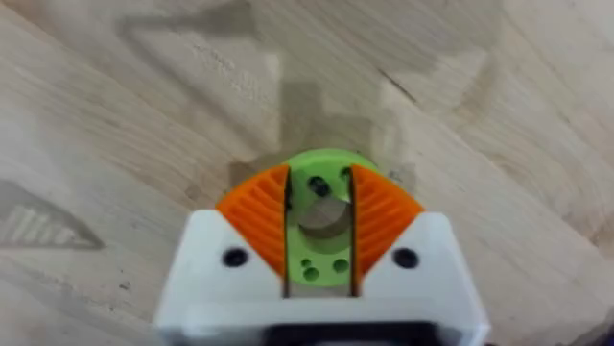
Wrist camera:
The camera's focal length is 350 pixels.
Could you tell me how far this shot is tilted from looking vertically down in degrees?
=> roughly 19°
